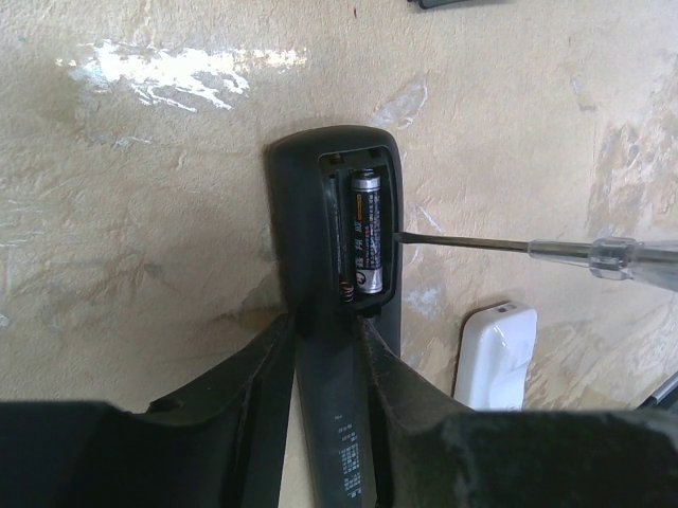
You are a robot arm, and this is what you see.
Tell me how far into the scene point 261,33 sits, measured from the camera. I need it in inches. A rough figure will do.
5 in

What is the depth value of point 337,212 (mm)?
134 mm

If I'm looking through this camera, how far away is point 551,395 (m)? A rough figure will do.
0.30 m

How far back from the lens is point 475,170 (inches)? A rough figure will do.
7 in

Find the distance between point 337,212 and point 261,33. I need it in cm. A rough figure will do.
6 cm

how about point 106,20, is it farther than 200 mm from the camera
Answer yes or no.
No

